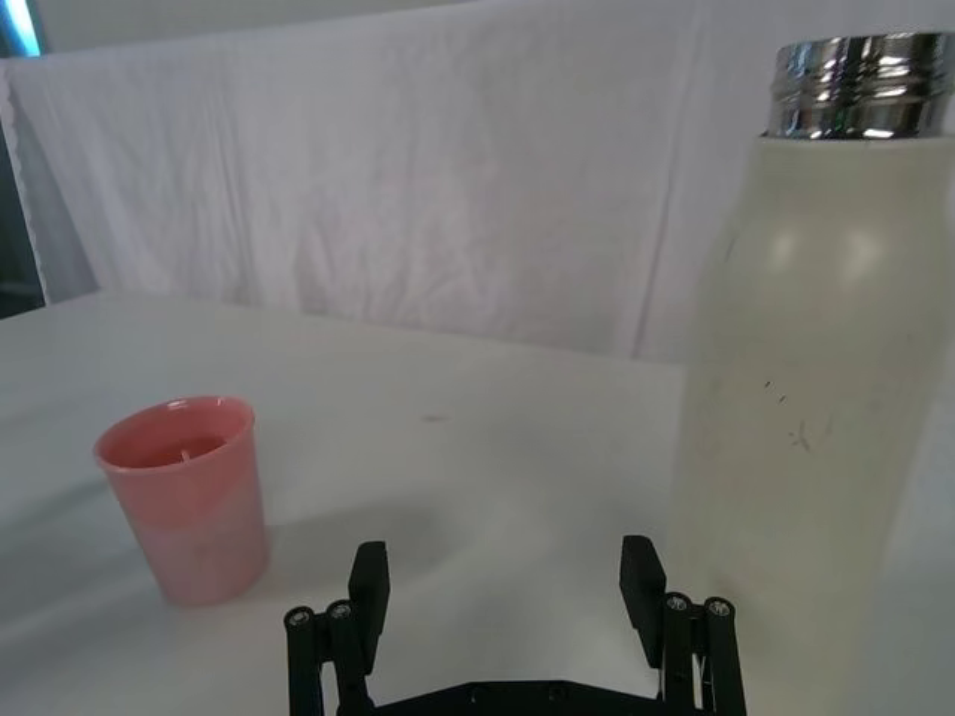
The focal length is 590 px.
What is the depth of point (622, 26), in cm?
48.8
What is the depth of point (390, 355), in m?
0.558
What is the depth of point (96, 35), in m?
0.955
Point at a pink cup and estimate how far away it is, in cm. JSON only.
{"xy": [190, 545], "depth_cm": 26.1}
